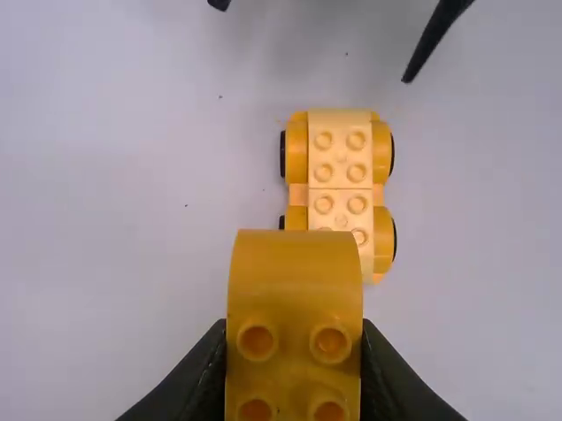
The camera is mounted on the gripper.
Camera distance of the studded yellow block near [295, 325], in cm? The distance between the lens and the studded yellow block near [295, 325] is 8.1 cm.
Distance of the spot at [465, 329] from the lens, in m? Along the camera's viewing axis, the spot at [465, 329] is 0.196 m out.
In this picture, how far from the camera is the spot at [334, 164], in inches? The range from the camera to the spot at [334, 164] is 6.7 in.
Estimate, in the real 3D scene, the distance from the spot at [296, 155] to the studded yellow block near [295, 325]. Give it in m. The studded yellow block near [295, 325] lies at a distance from the spot at [296, 155] of about 0.114 m.
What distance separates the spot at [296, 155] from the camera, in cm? From where the picture was taken, the spot at [296, 155] is about 18.0 cm away.
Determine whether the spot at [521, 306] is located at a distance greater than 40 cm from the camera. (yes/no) No
